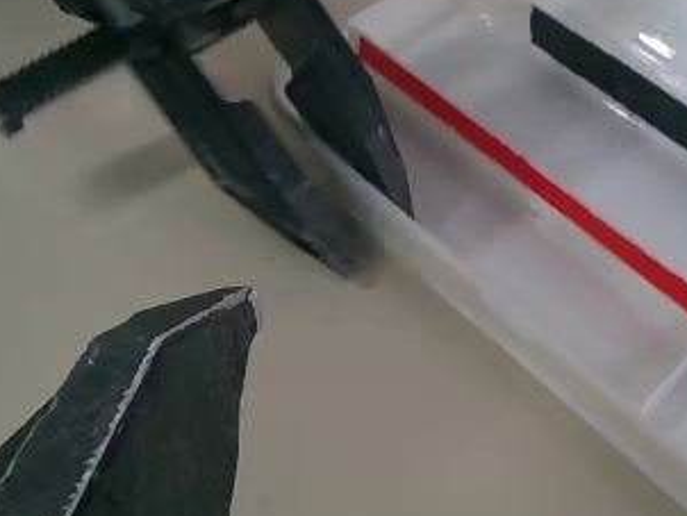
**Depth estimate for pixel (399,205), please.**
~234mm

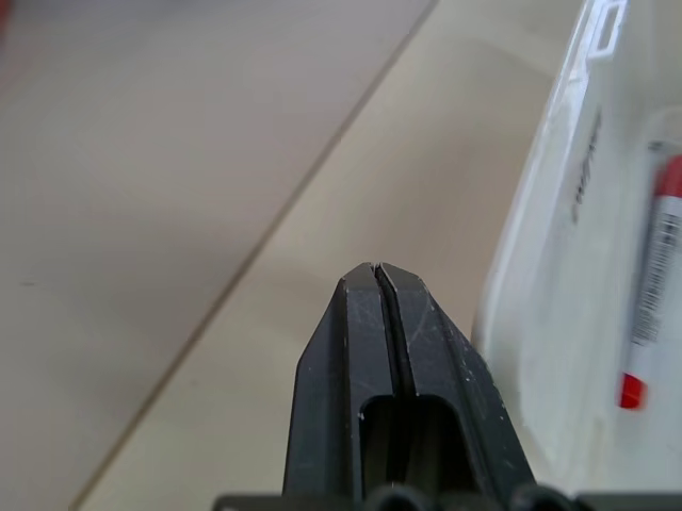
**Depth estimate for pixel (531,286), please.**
~75mm

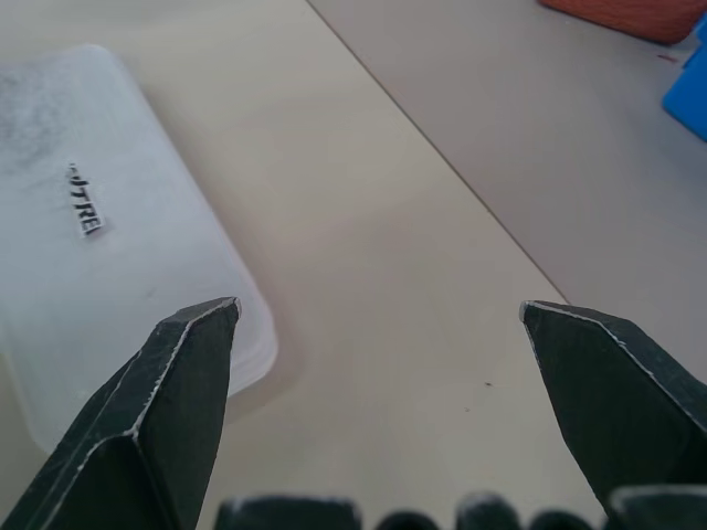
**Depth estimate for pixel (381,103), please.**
~271mm

